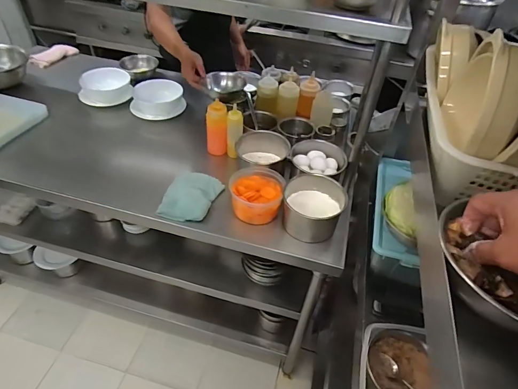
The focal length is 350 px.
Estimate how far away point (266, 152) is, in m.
0.962
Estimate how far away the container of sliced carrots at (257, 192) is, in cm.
92.8
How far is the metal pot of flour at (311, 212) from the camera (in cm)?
89.7
